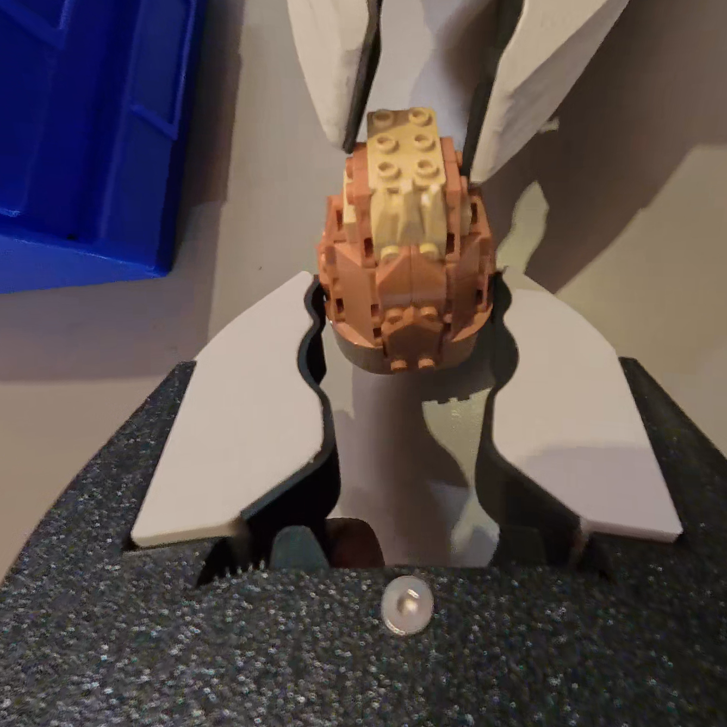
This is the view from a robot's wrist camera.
Seen from the camera, of the point at (396, 236) and the point at (349, 458) the further one is the point at (349, 458).
From where the picture was taken, the point at (502, 688) is about 1.8 inches away.
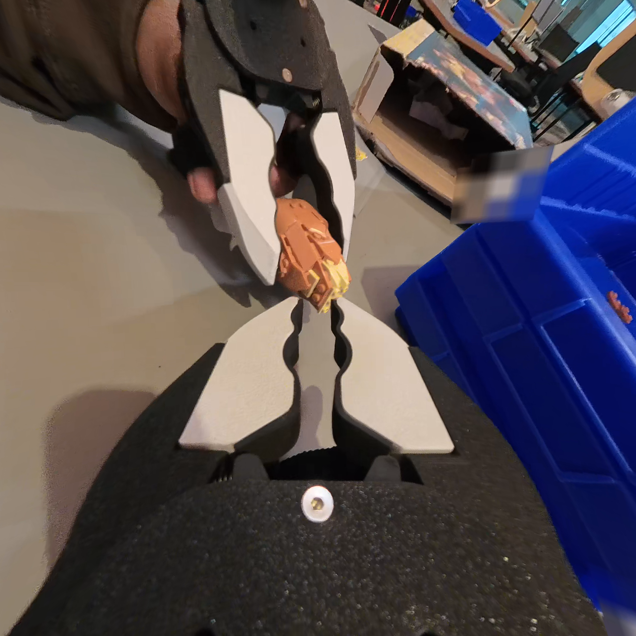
Seen from the camera, of the point at (31, 79) and the point at (208, 12) the further one is the point at (31, 79).
From where the picture was taken, the point at (584, 18) is about 163.8 inches away.
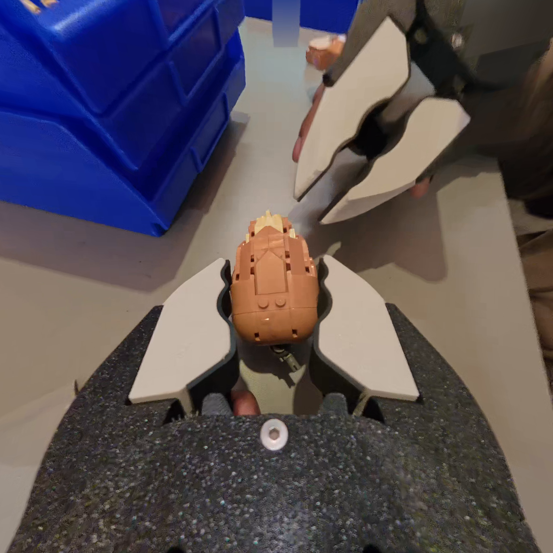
Seen from the camera, of the point at (337, 333) and the point at (504, 197) the further one is the point at (504, 197).
From where the picture was taken, the point at (538, 407) is about 6.1 inches away.
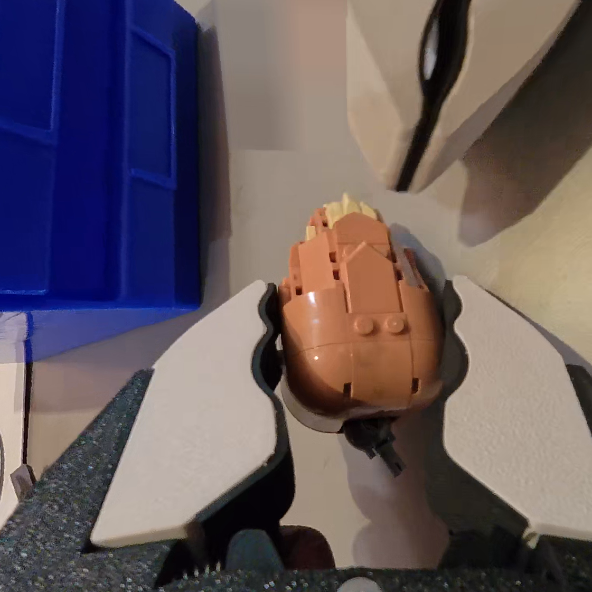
Seen from the camera, of the point at (30, 415) and the point at (12, 280) the further one is the point at (30, 415).
From where the picture was taken, the point at (431, 303) is about 4.5 inches away.
